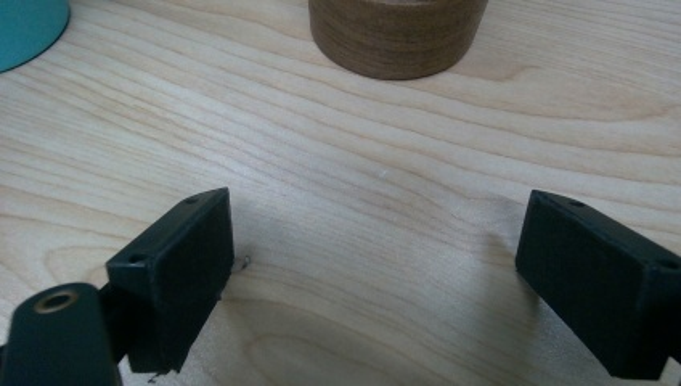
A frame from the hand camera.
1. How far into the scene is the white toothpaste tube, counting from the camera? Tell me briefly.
This image doesn't seem to have a white toothpaste tube in it.
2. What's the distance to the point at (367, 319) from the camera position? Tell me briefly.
About 9.4 cm from the camera.
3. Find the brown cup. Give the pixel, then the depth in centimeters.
(397, 36), 11.5 cm
